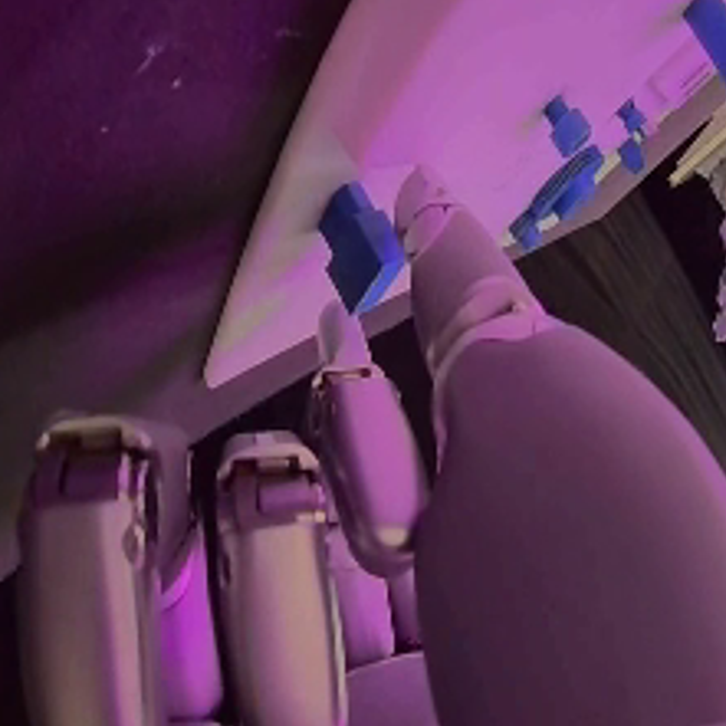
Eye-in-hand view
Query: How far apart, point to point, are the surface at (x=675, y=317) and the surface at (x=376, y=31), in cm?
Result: 240.3 cm or so.
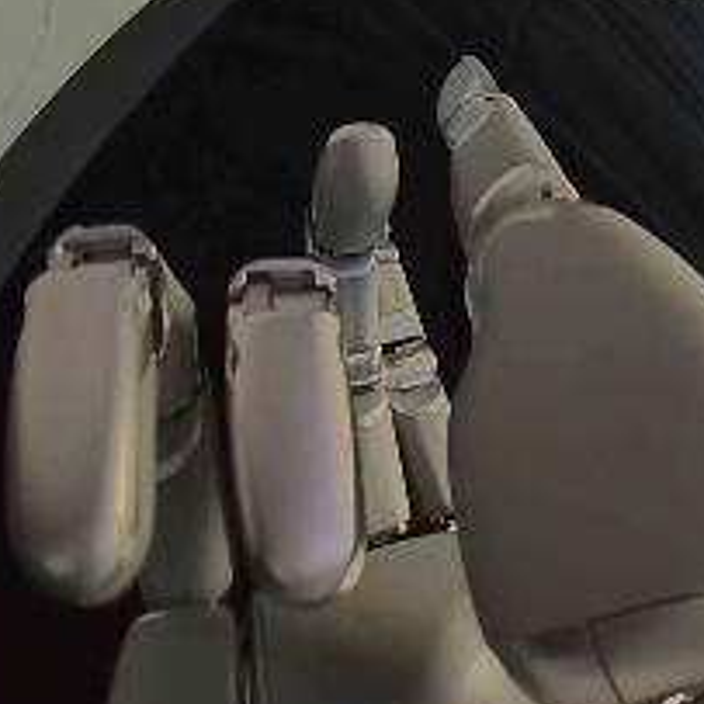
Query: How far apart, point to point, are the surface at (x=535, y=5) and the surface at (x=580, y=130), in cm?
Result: 38.2 cm or so.
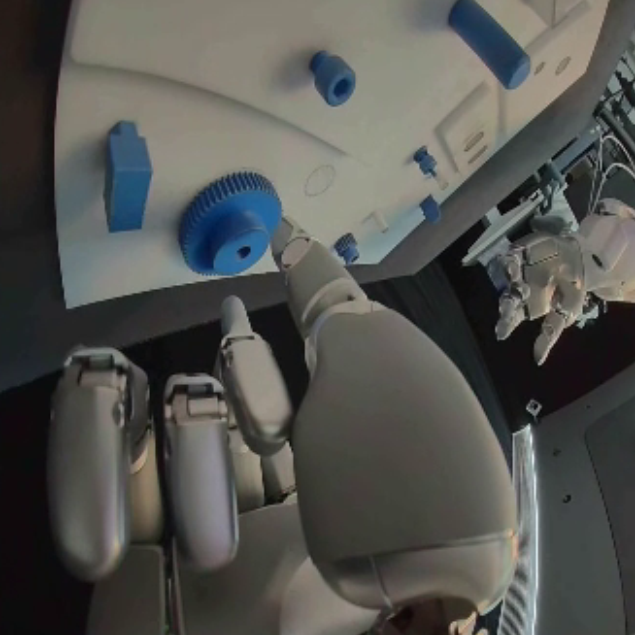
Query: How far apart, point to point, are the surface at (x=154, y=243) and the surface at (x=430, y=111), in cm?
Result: 18.9 cm or so.
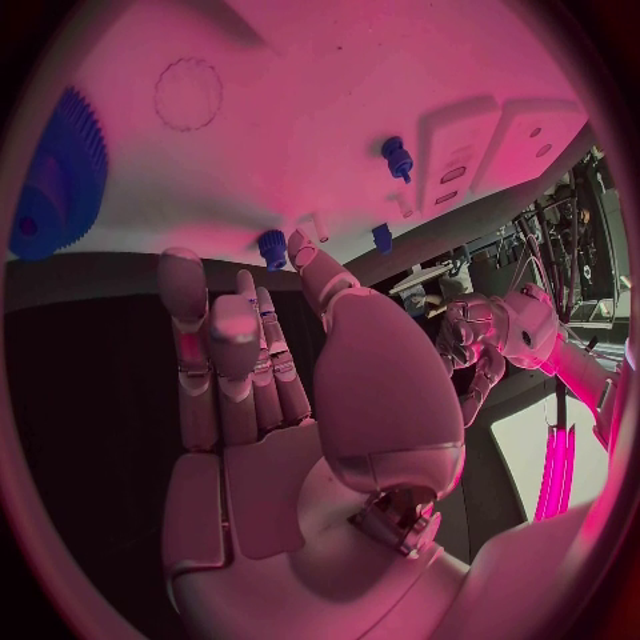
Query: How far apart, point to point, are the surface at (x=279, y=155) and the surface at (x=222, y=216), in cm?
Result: 4.6 cm or so.
